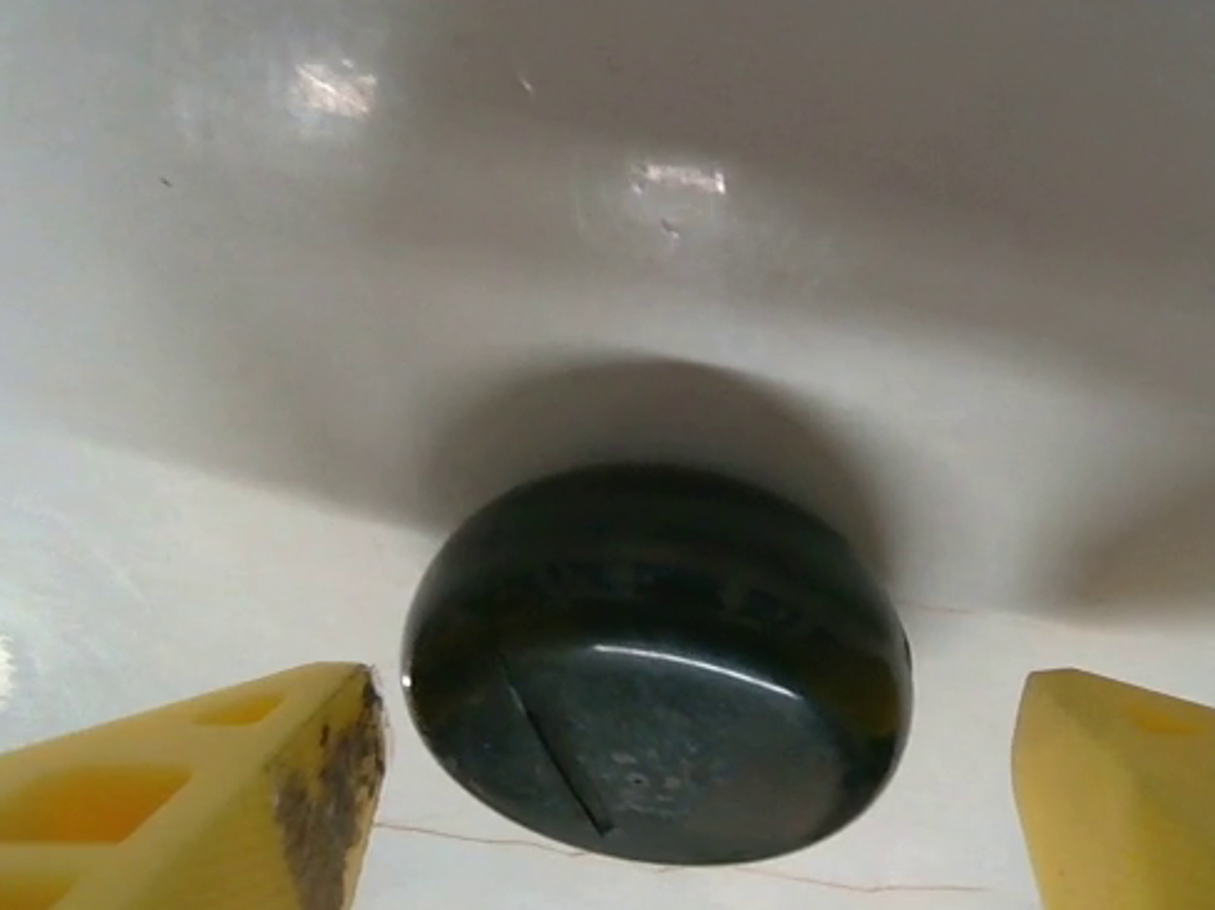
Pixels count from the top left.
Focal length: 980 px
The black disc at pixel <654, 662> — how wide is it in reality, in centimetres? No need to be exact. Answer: 5 centimetres, roughly.
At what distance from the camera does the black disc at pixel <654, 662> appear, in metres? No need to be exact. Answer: 0.08 metres from the camera.
